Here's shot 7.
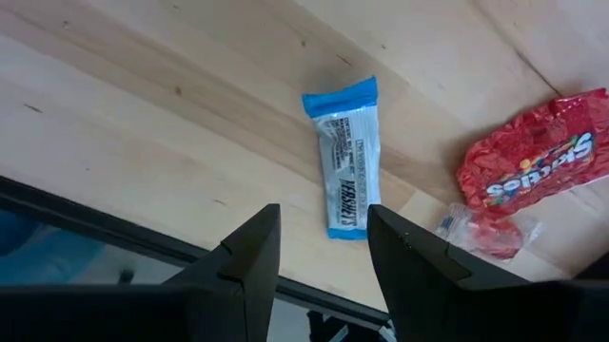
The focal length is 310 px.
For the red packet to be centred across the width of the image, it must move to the left.
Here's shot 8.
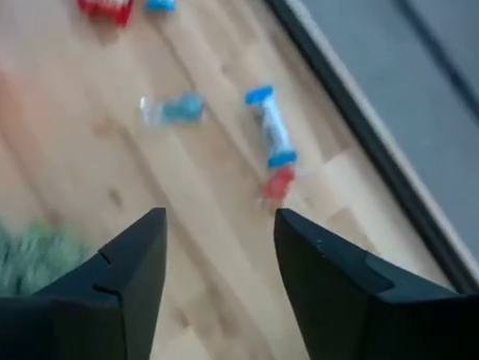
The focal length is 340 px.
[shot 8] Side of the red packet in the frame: left.
